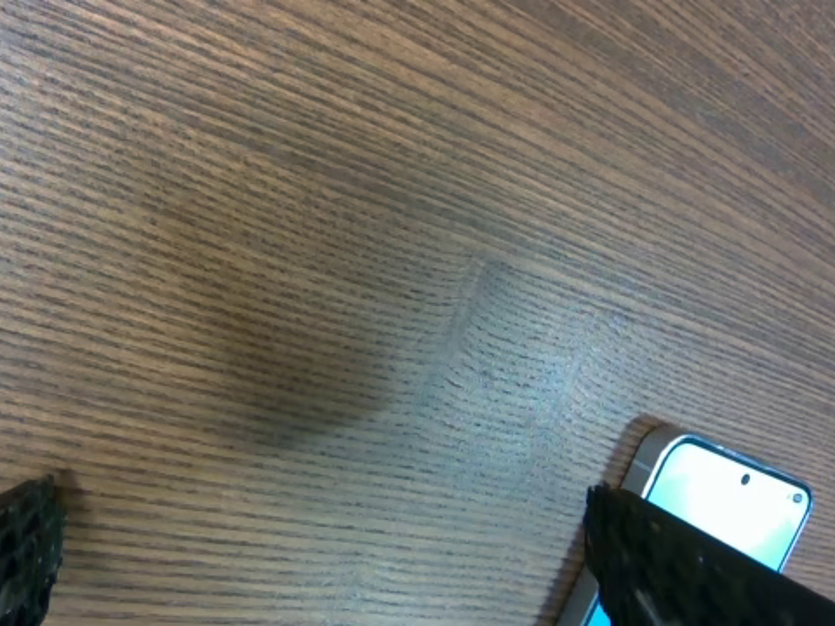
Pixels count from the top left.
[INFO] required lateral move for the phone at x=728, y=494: Right
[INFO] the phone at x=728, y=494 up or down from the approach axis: Down
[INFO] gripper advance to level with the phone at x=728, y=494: 4.8 centimeters
